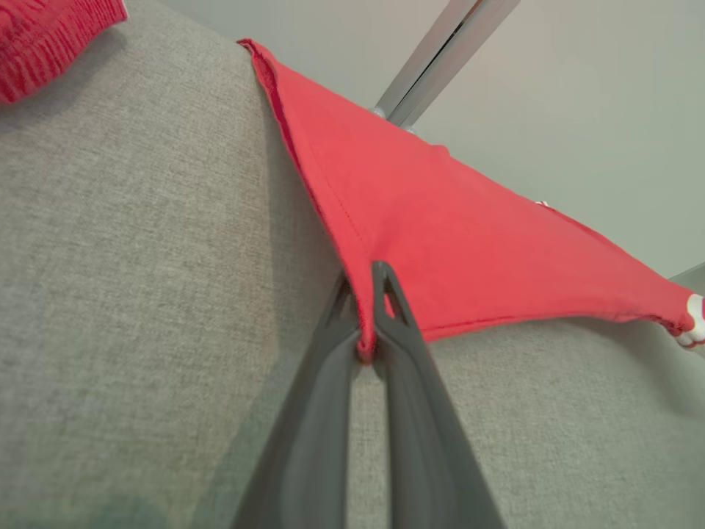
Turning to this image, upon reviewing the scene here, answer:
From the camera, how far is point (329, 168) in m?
0.17

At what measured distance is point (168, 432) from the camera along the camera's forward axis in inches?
3.84

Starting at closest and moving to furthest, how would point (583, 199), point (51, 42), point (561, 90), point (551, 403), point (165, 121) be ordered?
point (51, 42)
point (165, 121)
point (551, 403)
point (561, 90)
point (583, 199)

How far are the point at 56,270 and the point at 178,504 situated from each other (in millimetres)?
73

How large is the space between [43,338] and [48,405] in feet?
0.06

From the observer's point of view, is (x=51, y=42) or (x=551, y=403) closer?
(x=51, y=42)

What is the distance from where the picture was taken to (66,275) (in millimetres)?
103

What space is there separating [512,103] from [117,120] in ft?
1.93

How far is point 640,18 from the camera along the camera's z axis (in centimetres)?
46.2

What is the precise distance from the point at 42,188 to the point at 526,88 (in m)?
0.62

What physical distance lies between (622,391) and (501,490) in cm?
15.8

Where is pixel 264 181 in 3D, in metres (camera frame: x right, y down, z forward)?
(-0.041, -0.039, 0.166)

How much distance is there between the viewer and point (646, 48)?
1.619 feet

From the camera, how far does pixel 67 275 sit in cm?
10.4

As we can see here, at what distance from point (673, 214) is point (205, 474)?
40.56 inches

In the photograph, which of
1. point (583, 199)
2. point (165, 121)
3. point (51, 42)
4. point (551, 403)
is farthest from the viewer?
point (583, 199)

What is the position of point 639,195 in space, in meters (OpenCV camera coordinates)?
(0.600, -0.144, 0.725)

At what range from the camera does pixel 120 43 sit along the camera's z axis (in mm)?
167

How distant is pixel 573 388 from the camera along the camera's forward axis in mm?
211

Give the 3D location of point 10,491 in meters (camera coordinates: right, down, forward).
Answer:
(-0.075, 0.050, 0.076)

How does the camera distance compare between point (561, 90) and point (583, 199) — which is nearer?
point (561, 90)

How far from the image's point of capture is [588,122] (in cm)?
58.9

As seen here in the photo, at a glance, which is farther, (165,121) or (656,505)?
(656,505)
